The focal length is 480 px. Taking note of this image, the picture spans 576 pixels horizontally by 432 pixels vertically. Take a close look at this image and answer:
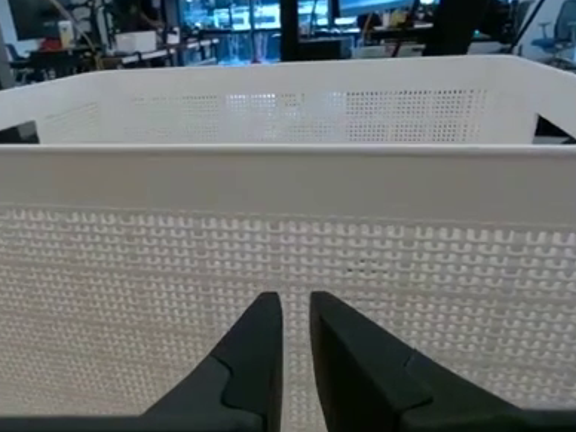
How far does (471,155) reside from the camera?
0.465ft

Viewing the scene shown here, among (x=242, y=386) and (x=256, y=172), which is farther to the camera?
(x=256, y=172)

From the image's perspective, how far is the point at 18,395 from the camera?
229 mm

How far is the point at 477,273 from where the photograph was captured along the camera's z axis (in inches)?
6.17

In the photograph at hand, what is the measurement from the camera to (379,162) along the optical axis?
0.480 ft

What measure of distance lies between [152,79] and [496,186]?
14.83 inches

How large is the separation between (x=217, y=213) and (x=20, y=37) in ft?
14.132

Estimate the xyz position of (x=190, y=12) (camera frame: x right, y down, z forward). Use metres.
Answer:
(-1.003, -2.086, 4.874)

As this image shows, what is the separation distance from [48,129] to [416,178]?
1.119 feet

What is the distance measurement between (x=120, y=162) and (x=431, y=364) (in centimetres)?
12.4

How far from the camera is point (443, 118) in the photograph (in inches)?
16.19

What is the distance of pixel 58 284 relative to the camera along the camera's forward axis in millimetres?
190

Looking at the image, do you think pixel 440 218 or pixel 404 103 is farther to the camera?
pixel 404 103

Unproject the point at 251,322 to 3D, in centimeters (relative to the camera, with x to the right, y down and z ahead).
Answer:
(-0.7, 2.0, 8.8)

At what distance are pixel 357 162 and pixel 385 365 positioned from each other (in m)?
0.085

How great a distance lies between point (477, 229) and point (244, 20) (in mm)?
5098

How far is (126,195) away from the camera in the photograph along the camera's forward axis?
0.543 feet

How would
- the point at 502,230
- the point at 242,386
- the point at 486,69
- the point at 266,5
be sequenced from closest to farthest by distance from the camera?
the point at 242,386
the point at 502,230
the point at 486,69
the point at 266,5

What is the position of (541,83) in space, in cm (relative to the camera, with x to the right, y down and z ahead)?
(15.3, -8.0, 30.6)

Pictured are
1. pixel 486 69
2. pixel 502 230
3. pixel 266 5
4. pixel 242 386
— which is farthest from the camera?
pixel 266 5

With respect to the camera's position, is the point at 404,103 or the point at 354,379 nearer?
the point at 354,379

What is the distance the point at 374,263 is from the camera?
0.529 feet

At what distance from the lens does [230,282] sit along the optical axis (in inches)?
6.86
